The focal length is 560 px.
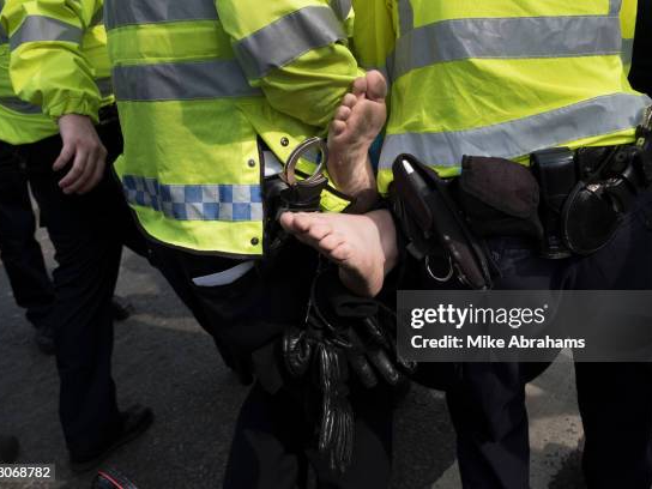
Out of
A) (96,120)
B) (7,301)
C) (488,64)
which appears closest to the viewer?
(488,64)

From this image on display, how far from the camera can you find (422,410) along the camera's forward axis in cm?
224

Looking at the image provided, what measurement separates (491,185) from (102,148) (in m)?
1.26

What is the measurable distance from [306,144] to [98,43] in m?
1.17

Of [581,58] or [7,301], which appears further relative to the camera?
[7,301]

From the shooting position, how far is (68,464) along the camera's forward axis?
2.11 meters

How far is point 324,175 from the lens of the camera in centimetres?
122

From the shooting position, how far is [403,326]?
129cm

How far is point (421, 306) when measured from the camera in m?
1.24

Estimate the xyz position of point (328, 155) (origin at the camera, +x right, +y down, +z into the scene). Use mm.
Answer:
(6, -190, 1197)

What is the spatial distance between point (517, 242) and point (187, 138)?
71 cm

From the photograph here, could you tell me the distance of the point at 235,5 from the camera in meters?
1.02

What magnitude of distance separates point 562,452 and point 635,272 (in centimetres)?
108

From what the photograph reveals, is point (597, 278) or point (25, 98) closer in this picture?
point (597, 278)

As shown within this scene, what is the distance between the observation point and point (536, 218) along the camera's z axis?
3.46ft

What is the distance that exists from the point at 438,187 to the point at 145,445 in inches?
66.8

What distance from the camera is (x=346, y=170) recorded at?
1.22 metres

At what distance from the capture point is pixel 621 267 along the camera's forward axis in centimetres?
114

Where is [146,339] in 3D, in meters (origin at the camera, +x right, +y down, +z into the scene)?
(-0.92, 0.49, 2.90)

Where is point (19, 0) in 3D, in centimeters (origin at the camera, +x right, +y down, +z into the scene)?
(-93, -74, 171)

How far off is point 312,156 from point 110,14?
556 millimetres

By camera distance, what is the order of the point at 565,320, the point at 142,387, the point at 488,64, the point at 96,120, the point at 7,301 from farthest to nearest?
the point at 7,301
the point at 142,387
the point at 96,120
the point at 565,320
the point at 488,64

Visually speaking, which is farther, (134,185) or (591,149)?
(134,185)
